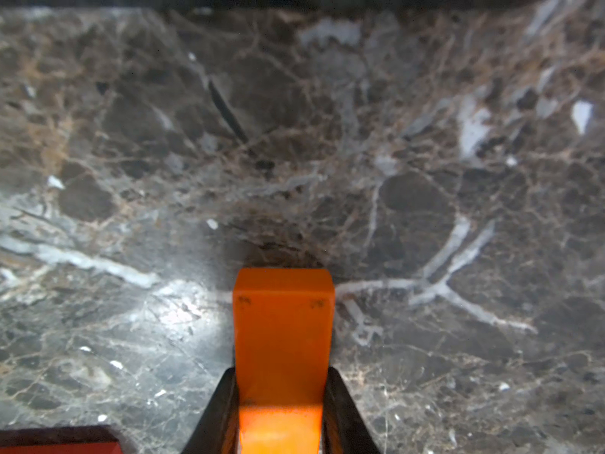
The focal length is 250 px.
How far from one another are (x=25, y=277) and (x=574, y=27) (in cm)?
17.3

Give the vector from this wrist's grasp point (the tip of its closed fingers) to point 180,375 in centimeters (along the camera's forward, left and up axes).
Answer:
(0.0, 3.9, -0.2)

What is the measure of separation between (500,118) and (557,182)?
1.12 inches

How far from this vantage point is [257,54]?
6.5 cm

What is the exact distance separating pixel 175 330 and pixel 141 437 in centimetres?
5.7

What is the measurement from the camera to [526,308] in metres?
0.101

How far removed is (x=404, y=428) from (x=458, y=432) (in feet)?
0.083

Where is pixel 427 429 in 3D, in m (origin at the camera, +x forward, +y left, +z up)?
(0.118, -0.055, -0.084)

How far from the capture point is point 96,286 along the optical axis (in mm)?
79

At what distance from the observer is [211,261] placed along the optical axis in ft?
0.266

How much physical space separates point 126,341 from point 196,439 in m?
0.048

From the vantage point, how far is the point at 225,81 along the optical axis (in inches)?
2.60

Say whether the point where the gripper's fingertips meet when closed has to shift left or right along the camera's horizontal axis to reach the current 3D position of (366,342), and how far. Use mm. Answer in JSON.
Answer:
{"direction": "right", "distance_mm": 33}

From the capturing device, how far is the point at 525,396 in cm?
11.7

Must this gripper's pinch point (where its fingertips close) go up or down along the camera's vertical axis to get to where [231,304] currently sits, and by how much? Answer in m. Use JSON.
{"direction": "up", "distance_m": 0.027}

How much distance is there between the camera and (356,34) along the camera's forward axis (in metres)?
0.067

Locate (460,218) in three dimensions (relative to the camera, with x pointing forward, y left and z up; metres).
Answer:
(0.086, -0.050, 0.003)

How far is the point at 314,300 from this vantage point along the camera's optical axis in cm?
7.2

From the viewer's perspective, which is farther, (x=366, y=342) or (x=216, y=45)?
(x=366, y=342)

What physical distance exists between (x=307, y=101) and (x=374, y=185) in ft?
0.098

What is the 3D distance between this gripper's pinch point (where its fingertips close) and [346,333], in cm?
2.9

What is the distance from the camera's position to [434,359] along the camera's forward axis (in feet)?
0.343

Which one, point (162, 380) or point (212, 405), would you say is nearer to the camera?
point (212, 405)

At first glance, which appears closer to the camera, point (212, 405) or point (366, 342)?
point (212, 405)

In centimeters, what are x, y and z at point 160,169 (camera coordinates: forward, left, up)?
(7.1, 4.2, 1.6)
